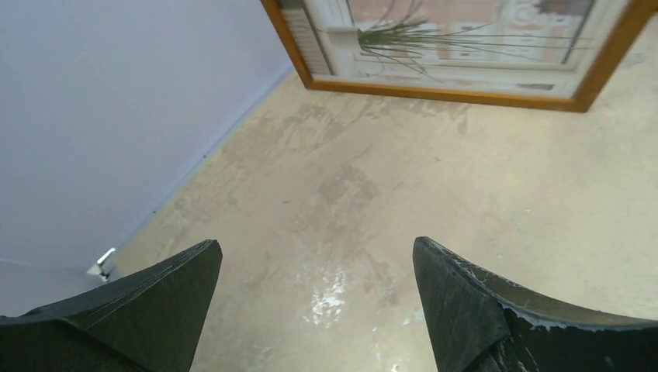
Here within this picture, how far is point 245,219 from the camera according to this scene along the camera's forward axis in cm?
53.9

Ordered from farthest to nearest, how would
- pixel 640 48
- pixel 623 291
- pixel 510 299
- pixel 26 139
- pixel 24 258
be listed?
pixel 24 258 > pixel 640 48 > pixel 26 139 > pixel 623 291 > pixel 510 299

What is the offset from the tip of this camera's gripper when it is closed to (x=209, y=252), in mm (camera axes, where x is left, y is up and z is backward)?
(42, 0, 16)

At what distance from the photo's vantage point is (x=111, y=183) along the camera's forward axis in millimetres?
538

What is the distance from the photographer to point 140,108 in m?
0.506

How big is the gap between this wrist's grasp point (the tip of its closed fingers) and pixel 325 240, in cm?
34.3

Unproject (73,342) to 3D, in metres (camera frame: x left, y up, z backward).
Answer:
(0.050, -0.029, -0.063)

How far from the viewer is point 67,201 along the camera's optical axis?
0.505 metres

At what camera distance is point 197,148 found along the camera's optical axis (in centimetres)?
61.4

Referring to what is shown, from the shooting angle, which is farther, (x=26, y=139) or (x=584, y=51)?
(x=26, y=139)

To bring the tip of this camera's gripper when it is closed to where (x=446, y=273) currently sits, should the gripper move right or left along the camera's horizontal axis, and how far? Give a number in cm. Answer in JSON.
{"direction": "right", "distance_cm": 4.4}

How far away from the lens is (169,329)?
0.101 meters

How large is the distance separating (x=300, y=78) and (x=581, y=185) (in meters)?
0.453

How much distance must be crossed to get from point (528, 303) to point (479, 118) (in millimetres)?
469

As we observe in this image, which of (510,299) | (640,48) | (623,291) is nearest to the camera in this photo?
(510,299)

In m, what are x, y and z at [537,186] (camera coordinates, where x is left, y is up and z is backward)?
(-0.266, 0.004, -0.433)

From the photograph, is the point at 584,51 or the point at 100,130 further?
the point at 100,130

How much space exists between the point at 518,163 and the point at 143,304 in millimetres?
478

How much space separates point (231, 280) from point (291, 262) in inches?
3.92

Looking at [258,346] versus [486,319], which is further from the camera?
[258,346]

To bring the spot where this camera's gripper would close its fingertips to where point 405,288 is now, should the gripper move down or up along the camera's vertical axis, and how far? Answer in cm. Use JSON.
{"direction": "down", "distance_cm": 10.4}

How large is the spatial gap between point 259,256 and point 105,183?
0.279m

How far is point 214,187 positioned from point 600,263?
562 millimetres

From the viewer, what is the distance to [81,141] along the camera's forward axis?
47.4 cm

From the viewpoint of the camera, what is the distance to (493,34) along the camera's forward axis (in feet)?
1.313

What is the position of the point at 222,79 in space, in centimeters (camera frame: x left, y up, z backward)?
(19.4, 19.1, -57.7)

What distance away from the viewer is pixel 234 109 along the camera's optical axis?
0.625 meters
